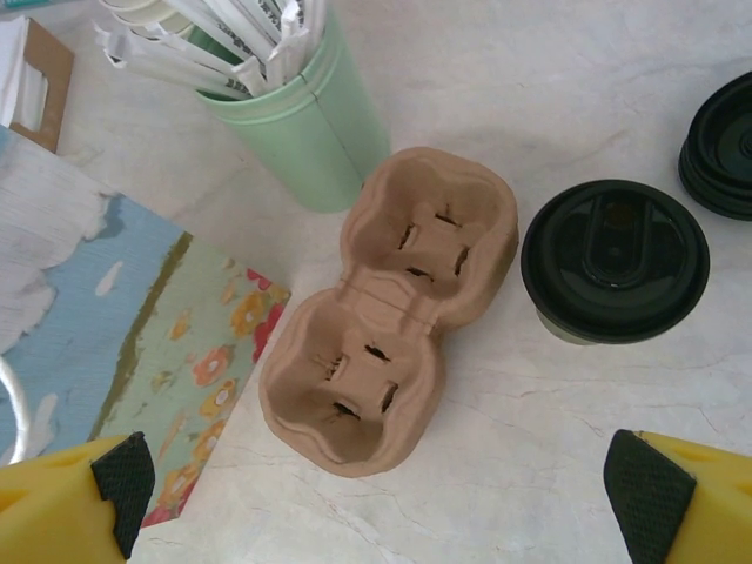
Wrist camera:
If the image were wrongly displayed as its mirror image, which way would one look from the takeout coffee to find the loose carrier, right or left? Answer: Right.
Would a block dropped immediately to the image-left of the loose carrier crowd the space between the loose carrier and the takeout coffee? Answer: No.
